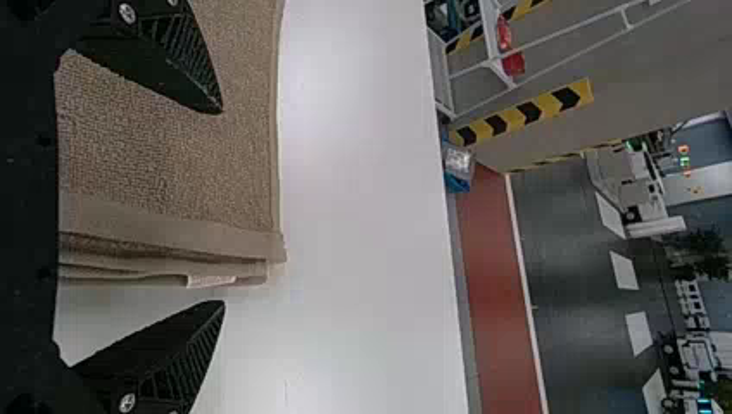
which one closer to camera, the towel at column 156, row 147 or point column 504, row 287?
The towel at column 156, row 147.
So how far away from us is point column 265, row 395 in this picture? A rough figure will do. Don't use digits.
Twenty-three centimetres.
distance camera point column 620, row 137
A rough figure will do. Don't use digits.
Two hundred thirty-one centimetres.
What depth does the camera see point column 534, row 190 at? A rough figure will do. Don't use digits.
Three hundred fifty-eight centimetres.
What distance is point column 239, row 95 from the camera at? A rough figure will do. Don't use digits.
Twenty-five centimetres.
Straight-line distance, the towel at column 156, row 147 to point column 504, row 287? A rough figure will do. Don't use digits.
Two hundred sixty-eight centimetres.
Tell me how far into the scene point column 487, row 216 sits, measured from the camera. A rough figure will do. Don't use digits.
Two hundred sixty-four centimetres.
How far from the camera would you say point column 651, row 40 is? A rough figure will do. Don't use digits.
One hundred sixty-eight centimetres.
